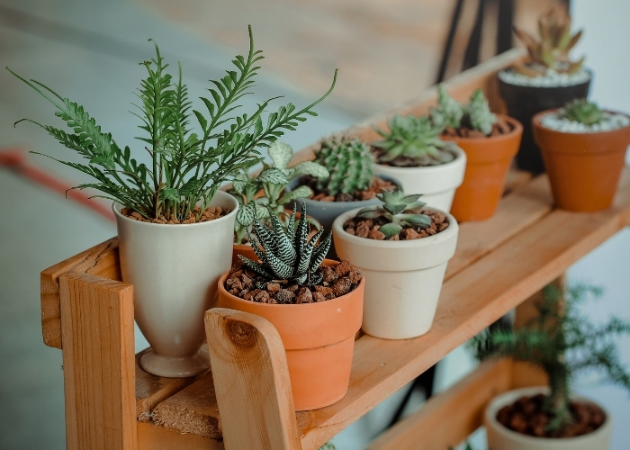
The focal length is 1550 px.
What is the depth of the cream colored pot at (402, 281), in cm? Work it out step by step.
Opposite edges: (425, 206), (424, 334)
Actual size ≈ 10.8 cm
Size in the image = √((425 − 424)² + (334 − 206)²) = 128 px
Distance from the camera = focal length × actual size ÷ size in the image = 1550 × 10.8 ÷ 128 = 130.8 cm
